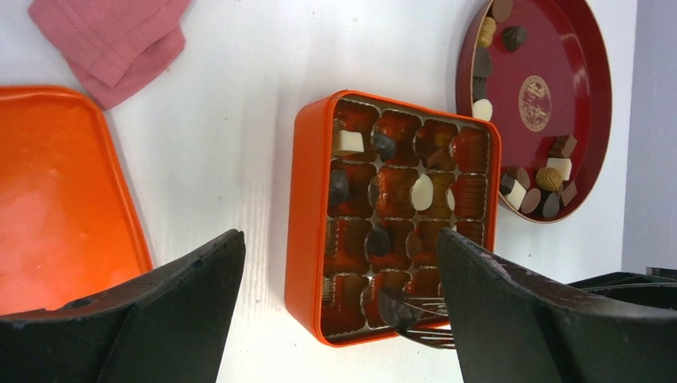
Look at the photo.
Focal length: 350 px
Q: Does the orange lid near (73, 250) lie within pixel columns 0 to width / 2?
A: Yes
Q: Sorting detections by x descending, would the orange lid come after or before an object sitting exactly at the image centre?
A: After
